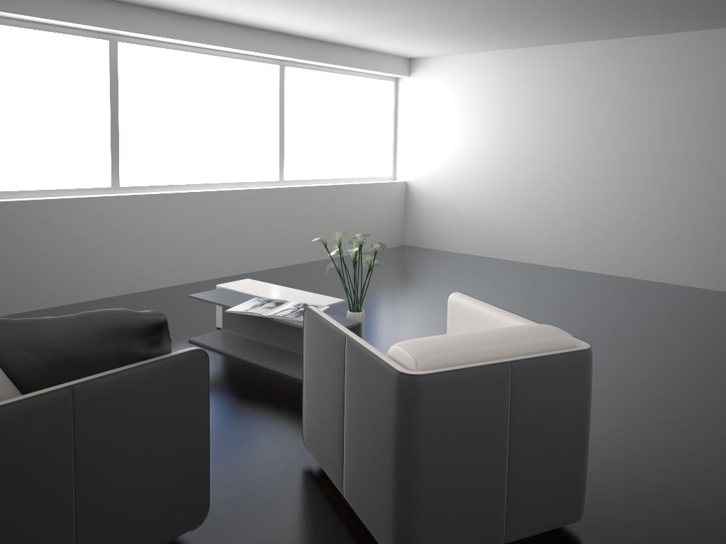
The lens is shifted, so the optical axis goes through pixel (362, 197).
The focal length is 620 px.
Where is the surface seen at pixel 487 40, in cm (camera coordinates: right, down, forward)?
(135, -170, 680)

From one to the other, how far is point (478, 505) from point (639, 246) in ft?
17.0

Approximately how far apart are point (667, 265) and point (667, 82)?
6.05 feet

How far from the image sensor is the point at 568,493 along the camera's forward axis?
6.92 feet

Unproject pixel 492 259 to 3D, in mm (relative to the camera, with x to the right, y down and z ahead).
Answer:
(1554, 751, 7499)

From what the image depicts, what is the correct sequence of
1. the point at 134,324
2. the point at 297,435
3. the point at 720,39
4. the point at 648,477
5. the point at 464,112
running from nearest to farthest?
1. the point at 134,324
2. the point at 648,477
3. the point at 297,435
4. the point at 720,39
5. the point at 464,112

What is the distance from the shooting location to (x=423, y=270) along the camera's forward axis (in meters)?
6.77

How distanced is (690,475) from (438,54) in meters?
6.10

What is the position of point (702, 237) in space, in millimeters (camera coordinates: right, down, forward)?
(3309, 395, 6089)

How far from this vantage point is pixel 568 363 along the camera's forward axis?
2.07m

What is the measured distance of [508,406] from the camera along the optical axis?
1.98 meters

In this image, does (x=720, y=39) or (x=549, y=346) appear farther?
(x=720, y=39)

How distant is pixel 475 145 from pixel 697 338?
3.78 metres

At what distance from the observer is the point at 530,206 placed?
726 centimetres

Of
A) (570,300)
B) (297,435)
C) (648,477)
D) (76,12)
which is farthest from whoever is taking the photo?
(570,300)

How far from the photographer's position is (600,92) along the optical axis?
21.9 ft

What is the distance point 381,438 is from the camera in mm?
1951

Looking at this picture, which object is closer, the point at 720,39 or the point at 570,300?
the point at 570,300

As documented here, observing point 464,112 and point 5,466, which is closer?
point 5,466

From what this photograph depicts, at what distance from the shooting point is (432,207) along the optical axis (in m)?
8.17

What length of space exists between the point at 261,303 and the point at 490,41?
4.27 m

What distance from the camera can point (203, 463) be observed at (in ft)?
6.83

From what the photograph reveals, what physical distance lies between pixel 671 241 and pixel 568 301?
158cm
